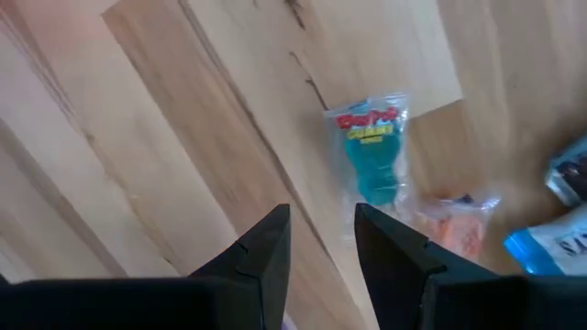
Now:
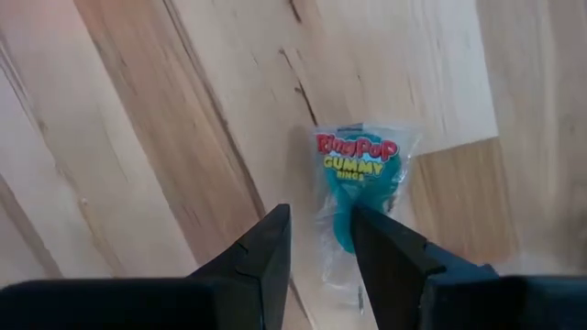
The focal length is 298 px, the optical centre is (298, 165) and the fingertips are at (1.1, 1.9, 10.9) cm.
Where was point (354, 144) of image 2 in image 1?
[368, 115]
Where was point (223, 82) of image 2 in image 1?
[245, 80]
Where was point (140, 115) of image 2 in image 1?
[177, 117]
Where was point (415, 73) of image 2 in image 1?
[398, 58]
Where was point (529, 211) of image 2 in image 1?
[491, 150]
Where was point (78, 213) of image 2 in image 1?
[129, 208]
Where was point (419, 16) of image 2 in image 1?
[397, 16]
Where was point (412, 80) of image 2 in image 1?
[396, 63]
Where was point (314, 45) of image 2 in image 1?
[317, 45]
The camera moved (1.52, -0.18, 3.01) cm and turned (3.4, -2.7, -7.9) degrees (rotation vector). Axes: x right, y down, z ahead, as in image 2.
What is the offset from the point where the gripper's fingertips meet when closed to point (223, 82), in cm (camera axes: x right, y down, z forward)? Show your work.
In image 1: (245, 80)
Lens distortion: small
Without the rotation = (245, 80) rotated by (-3.4, 2.7, 7.9) degrees = (271, 94)
Disparity in x = 271 - 223 = 48 px
Pixels from centre = 271 - 298 = -27 px
Depth = (focal length * move right - pixels from centre * move ahead) / disparity = (298 * 1.52 - (-27) * 3.01) / 48 = (452.96 - (-81.27)) / 48 = 534.23 / 48 = 11.1 cm
Right of the camera = (x - centre x) * depth / focal length = (223 - 298) * 11.1 / 298 = -2.8 cm
Down from the camera = (y - centre y) * depth / focal length = (82 - 165) * 11.1 / 298 = -3.1 cm
From the fingertips = (right, down, depth) - fingertips = (-2.8, -3.1, 11.1) - (1.1, 1.9, 10.9) = (-3.9, -5.0, 0.2) cm
Between the fingers? no
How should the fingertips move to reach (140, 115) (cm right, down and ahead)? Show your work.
In image 1: (177, 117)
Lens distortion: small
Without the rotation = (177, 117) rotated by (-3.4, 2.7, 7.9) degrees = (200, 121)
Disparity in x = 200 - 140 = 60 px
Pixels from centre = 200 - 298 = -98 px
Depth = (focal length * move right - pixels from centre * move ahead) / disparity = (298 * 1.52 - (-98) * 3.01) / 60 = (452.96 - (-294.98)) / 60 = 747.94 / 60 = 12.5 cm
Right of the camera = (x - centre x) * depth / focal length = (140 - 298) * 12.5 / 298 = -6.6 cm
Down from the camera = (y - centre y) * depth / focal length = (115 - 165) * 12.5 / 298 = -2.1 cm
From the fingertips = (right, down, depth) - fingertips = (-6.6, -2.1, 12.5) - (1.1, 1.9, 10.9) = (-7.7, -4.0, 1.6) cm
Between the fingers? no
